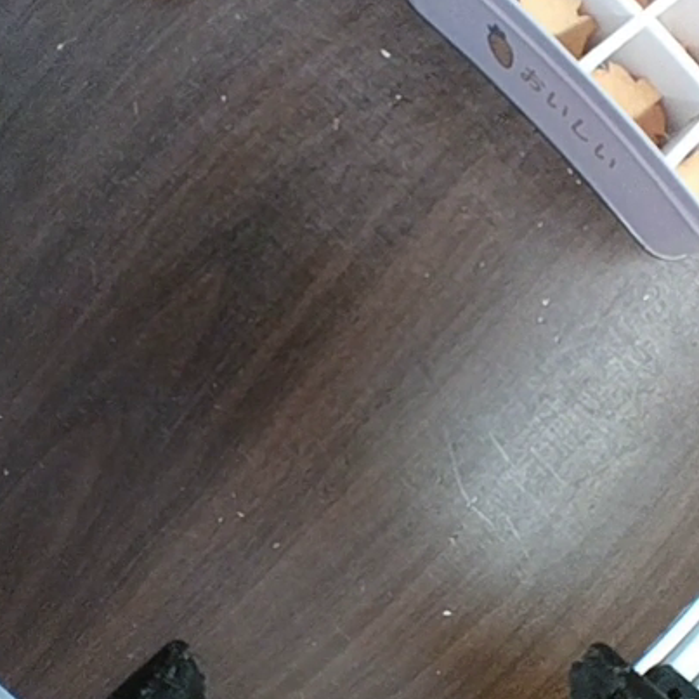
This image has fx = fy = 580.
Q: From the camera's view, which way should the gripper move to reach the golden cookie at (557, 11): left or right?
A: right
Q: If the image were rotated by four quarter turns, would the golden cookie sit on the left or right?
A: right
